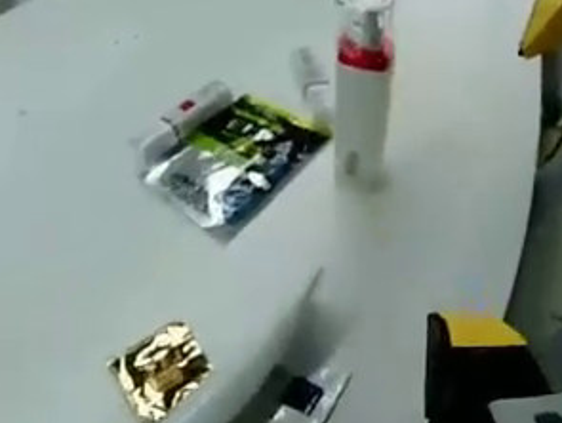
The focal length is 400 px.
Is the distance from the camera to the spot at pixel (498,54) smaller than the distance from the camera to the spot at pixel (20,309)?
no
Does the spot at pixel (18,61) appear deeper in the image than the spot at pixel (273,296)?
yes
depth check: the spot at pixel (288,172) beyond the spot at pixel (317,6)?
no
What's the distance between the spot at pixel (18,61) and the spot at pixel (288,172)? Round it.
Estimated: 56 cm.
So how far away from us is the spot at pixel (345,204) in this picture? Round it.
Roughly 34 cm from the viewpoint.
